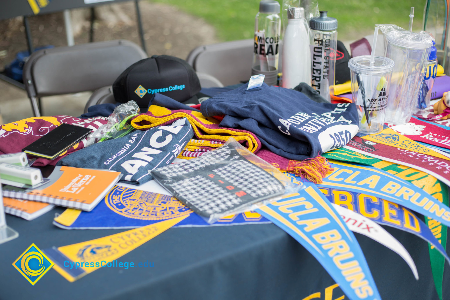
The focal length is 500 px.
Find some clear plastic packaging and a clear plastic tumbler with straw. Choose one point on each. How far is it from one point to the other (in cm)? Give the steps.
Clear plastic packaging: at (225, 182), depth: about 96.1 cm
Clear plastic tumbler with straw: at (404, 69), depth: about 116.8 cm
Difference in the image plane: about 49.0 cm
Depth difference = 116.8 - 96.1 = 20.7 cm
Total distance = sqrt(difference in the image plane^2 + depth difference^2) = sqrt(49.0^2 + 20.7^2) = 53.2 cm
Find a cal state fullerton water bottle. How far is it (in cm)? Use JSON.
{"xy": [323, 52], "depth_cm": 126.0}
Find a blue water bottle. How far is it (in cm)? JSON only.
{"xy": [428, 82], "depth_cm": 123.9}
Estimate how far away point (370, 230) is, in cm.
89.0
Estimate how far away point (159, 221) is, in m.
0.893
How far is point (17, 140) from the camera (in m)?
1.094
